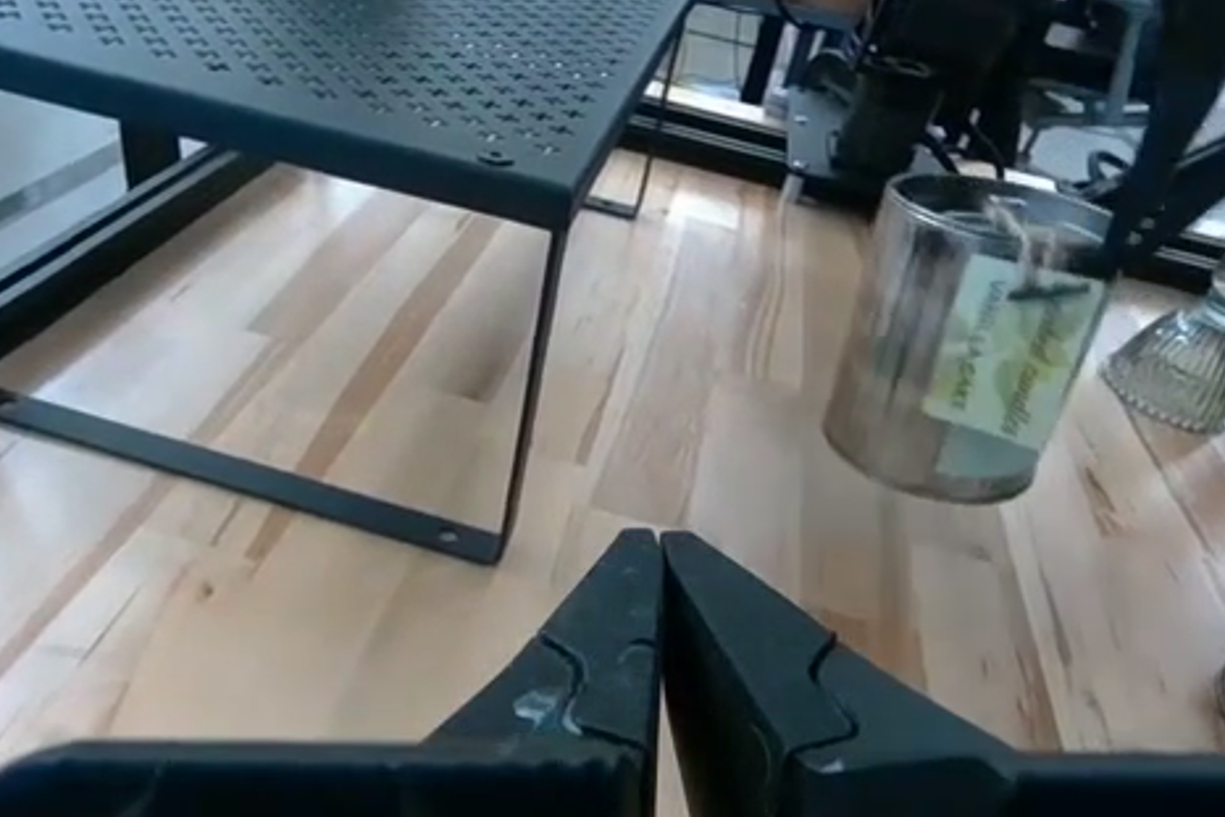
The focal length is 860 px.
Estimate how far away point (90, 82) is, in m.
0.222
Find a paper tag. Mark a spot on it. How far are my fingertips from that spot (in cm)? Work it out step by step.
Where the fingertips would meet: pixel (660, 586), depth ~ 11.0 cm
Paper tag: pixel (1010, 350), depth ~ 26.6 cm
Ahead = object depth - fingertip depth = 26.6 - 11.0 = 15.6 cm
Right of the fingertips ~ 12.5 cm
Down from the fingertips ~ -4.6 cm
Total distance = sqrt(ahead**2 + right**2 + down**2) = sqrt(15.6**2 + 12.5**2 + (-4.6)**2) = 20.5 cm
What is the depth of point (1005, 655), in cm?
30.4
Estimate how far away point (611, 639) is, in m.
0.074
